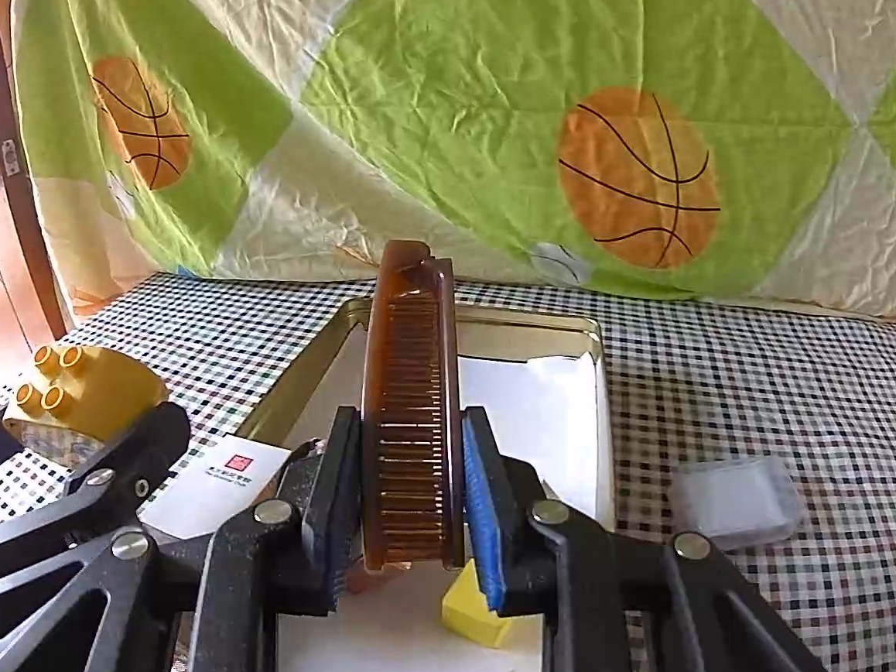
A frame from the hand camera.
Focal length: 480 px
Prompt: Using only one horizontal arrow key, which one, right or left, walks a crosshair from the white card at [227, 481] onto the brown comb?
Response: right

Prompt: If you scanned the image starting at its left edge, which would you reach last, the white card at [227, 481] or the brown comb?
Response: the brown comb

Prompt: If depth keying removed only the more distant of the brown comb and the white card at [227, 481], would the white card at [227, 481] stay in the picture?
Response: no

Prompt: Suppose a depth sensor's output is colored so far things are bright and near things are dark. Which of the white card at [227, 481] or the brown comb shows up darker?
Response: the brown comb

